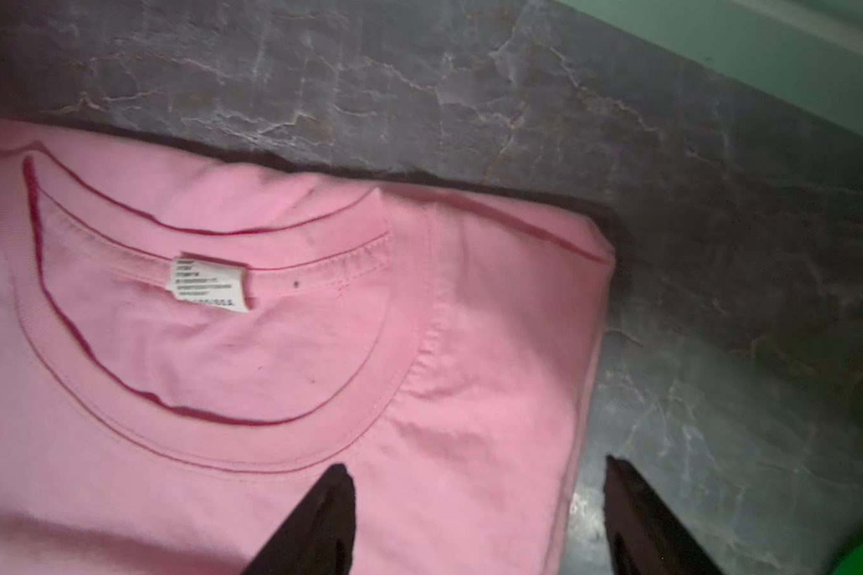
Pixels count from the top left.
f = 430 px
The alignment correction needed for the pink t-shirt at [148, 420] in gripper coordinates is 139 millimetres left and 57 millimetres down.
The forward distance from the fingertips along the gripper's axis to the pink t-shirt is 69 millimetres.
